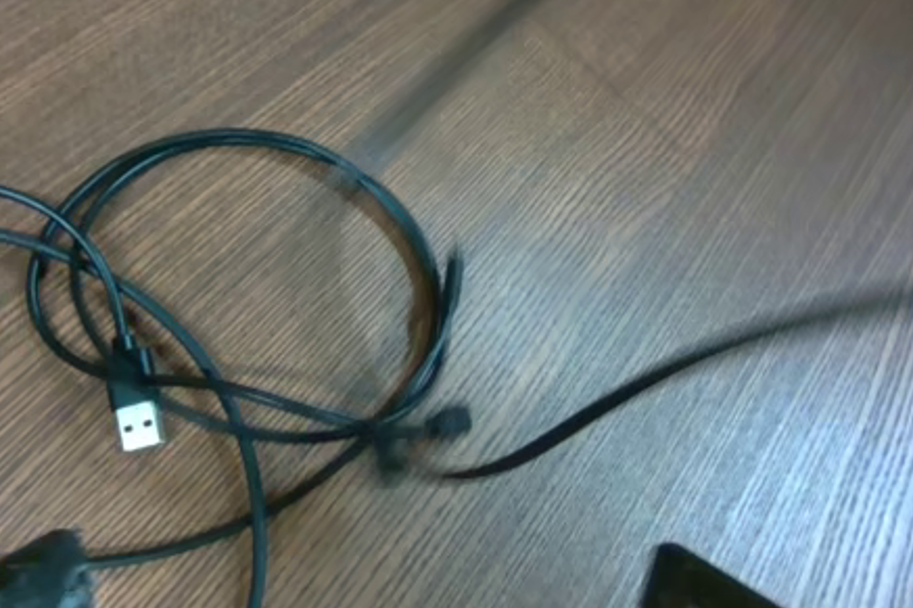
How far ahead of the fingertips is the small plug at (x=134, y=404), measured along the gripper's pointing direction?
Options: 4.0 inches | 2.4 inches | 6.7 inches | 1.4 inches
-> 4.0 inches
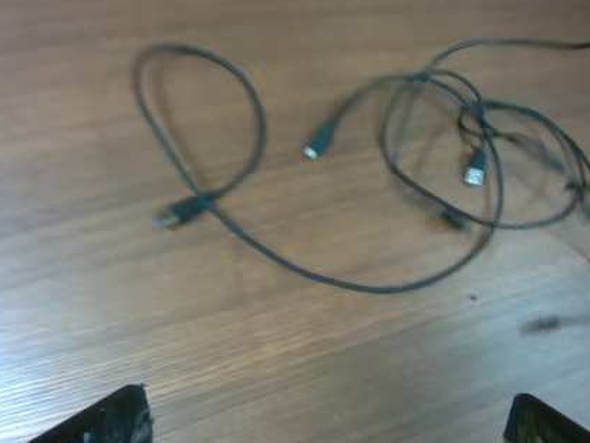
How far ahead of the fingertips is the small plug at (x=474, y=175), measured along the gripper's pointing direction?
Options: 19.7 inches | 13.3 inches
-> 13.3 inches
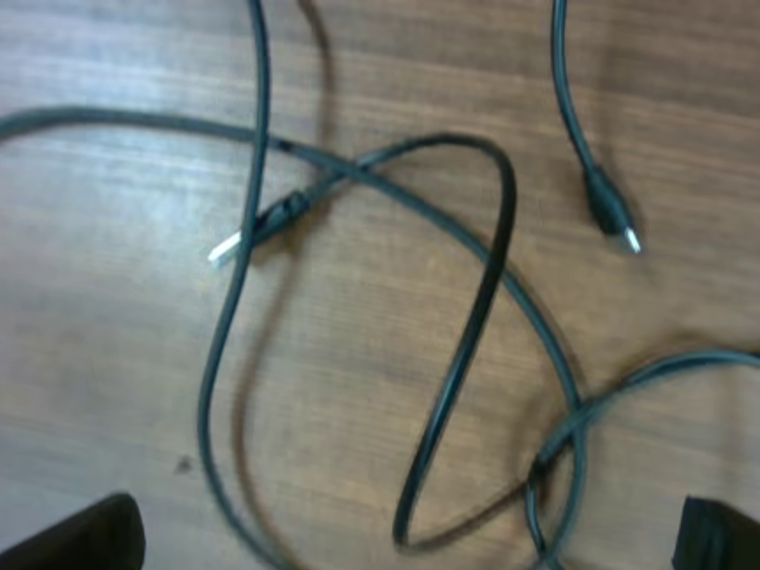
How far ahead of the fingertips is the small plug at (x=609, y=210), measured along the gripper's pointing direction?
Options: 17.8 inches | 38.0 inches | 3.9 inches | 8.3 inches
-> 3.9 inches
